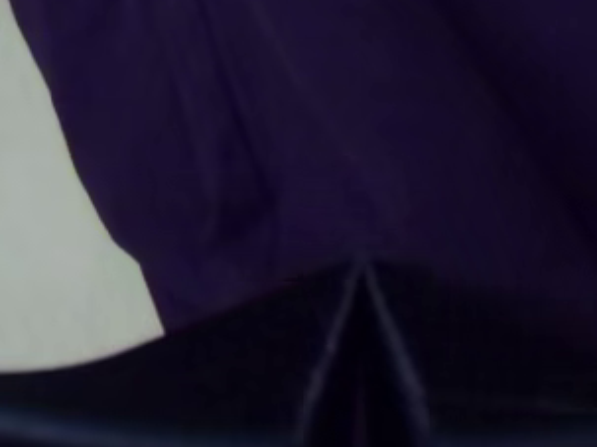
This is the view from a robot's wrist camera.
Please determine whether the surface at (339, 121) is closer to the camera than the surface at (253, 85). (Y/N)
Y.

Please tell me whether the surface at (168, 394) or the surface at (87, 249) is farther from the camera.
The surface at (87, 249).

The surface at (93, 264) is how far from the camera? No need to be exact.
23 cm.

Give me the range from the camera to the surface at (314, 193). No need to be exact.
14 cm.

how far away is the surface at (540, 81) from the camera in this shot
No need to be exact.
11 cm.

